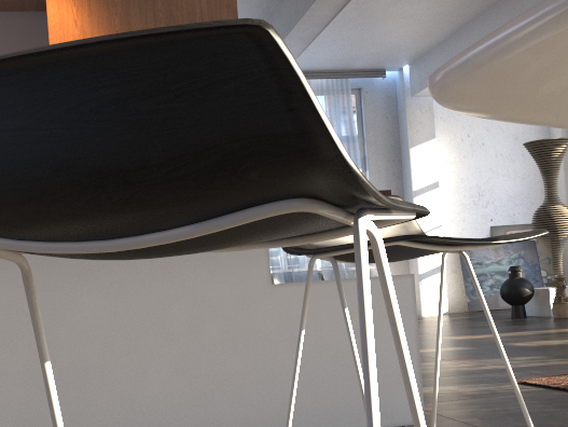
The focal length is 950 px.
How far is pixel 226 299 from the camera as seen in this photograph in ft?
11.0

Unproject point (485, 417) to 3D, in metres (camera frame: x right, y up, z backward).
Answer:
(0.90, -0.91, -4.19)

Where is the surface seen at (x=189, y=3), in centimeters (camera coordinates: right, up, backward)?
(-55, 120, -557)

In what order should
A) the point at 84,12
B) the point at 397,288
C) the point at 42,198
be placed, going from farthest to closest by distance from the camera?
1. the point at 84,12
2. the point at 397,288
3. the point at 42,198

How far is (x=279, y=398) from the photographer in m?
3.36

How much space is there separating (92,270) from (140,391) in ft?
1.48

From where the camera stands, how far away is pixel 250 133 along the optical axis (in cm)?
65

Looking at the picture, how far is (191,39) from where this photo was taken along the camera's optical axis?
2.10 ft

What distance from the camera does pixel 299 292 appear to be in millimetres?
3406

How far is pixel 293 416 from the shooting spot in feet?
11.0

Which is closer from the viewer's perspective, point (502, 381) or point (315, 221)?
point (315, 221)

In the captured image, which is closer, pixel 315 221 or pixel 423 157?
pixel 315 221

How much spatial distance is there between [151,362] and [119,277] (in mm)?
315

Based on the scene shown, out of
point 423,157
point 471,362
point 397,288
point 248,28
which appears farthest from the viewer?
point 423,157

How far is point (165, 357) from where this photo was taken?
3.28 meters

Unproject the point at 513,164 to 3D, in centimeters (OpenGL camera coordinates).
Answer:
(383, 81, -1611)

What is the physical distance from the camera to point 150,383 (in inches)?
128

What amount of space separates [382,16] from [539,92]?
37.3 feet

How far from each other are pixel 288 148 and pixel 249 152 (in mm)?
26

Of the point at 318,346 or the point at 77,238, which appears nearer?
the point at 77,238

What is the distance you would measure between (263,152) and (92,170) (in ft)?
0.41

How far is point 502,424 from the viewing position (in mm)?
3979

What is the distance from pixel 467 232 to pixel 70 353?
13153 mm
